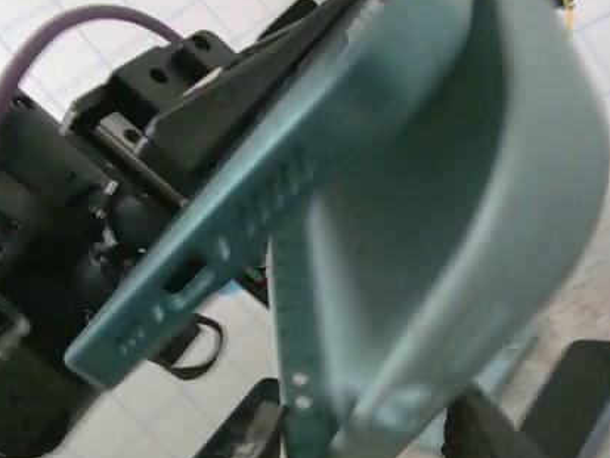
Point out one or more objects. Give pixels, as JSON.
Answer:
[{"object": "flat grey-green phone", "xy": [253, 217]}, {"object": "soft grey-green phone case", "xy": [511, 180]}]

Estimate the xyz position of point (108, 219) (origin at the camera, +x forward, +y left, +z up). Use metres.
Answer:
(0.230, 0.075, 0.004)

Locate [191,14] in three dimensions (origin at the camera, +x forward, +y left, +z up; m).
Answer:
(0.818, 0.160, 0.305)

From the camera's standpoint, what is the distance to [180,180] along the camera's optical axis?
0.185 meters

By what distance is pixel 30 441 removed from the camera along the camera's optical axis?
0.875 ft

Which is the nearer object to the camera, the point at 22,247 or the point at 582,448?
the point at 22,247

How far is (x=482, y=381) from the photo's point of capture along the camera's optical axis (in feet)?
1.723

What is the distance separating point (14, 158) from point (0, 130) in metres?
0.013

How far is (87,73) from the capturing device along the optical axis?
0.776m

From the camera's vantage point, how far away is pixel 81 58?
775 millimetres

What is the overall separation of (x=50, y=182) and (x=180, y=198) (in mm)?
84

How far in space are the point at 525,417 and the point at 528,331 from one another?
115mm

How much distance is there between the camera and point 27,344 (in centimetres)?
25.3

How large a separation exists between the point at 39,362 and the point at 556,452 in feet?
1.067

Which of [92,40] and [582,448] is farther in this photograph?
[92,40]

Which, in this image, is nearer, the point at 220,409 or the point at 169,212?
the point at 169,212

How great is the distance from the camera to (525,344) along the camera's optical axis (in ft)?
1.729

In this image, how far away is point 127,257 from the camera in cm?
22.6
